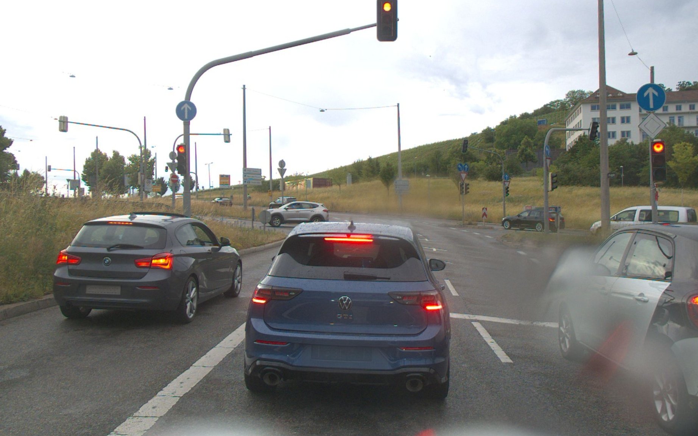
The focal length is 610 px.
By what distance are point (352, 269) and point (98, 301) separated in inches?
175

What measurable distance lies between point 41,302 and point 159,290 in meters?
2.61

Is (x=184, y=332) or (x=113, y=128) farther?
(x=113, y=128)

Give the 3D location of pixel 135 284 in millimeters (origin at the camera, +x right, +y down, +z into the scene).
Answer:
(-2737, 810, 7884)

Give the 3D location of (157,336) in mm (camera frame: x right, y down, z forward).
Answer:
(-2371, 1404, 7616)

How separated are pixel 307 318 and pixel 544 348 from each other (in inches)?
153

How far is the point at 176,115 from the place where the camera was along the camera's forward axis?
17763 millimetres

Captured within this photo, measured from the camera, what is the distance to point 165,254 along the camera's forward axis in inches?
316

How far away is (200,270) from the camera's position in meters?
8.95

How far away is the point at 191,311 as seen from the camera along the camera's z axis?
26.8 feet

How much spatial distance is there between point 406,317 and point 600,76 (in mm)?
26245

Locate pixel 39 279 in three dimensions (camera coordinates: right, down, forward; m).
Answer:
(-5.09, 0.97, 10.12)

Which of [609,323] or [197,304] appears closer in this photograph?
[609,323]

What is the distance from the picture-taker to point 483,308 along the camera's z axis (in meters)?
10.7

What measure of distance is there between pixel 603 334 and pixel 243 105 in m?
54.8

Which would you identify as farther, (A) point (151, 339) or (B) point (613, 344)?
(A) point (151, 339)

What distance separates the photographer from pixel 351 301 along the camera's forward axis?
4683mm

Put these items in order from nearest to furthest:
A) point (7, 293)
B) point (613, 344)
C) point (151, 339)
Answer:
1. point (613, 344)
2. point (151, 339)
3. point (7, 293)

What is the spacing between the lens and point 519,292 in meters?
13.2

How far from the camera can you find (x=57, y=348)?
23.1 ft

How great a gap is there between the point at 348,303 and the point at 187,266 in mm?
4223

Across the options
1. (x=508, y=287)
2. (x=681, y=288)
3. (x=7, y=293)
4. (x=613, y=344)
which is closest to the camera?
(x=681, y=288)

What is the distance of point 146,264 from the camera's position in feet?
26.1
